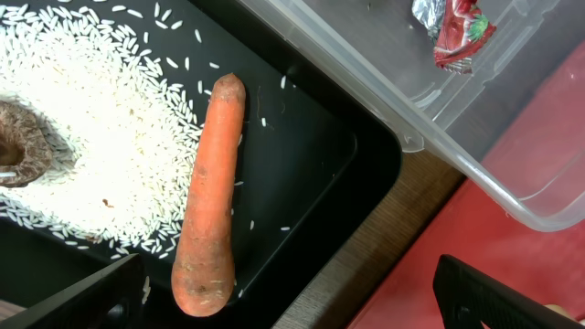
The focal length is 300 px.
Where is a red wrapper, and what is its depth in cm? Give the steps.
Location: (468, 30)
Edges: (441, 29), (486, 41)
Apparent size = sqrt((486 - 441)**2 + (41 - 29)**2) = 47 px
Physical size ~ 2.3 cm
Distance from the camera = focal length * physical size / apparent size = 300 * 2.3 / 47 = 14.7 cm
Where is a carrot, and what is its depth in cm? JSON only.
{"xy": [202, 279], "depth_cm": 17.0}
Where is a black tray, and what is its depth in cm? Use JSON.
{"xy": [320, 161], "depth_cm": 19.7}
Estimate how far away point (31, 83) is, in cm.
15.1
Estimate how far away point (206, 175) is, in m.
0.16
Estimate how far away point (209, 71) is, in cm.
16.6
